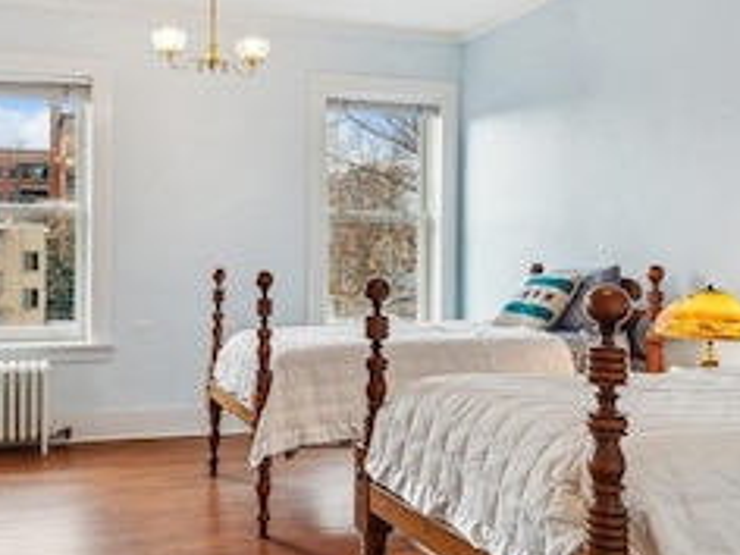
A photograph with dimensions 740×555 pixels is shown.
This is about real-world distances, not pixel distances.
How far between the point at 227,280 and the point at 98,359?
3.26 feet

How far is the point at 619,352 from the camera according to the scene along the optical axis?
5.88ft

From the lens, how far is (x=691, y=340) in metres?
4.32

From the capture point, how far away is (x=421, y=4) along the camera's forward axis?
575cm

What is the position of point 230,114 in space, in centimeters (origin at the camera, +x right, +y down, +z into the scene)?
(-97, -111, 588)

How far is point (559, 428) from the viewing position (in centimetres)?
208

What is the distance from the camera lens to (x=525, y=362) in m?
4.44

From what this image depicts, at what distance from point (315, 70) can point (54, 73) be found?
1775 millimetres

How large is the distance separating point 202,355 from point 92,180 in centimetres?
137

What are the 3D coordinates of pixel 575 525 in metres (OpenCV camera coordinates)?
(0.41, 0.51, 1.89)

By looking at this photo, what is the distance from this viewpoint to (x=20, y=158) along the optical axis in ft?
17.6

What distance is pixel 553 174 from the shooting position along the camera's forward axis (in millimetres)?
5596

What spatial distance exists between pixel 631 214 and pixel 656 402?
262 centimetres

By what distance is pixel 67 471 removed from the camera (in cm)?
474

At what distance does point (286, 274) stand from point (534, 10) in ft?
7.72

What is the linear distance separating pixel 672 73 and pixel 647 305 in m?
1.18

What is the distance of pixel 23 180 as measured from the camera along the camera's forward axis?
5380mm

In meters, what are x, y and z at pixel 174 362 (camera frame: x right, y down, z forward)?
(-1.33, 0.56, 5.75)
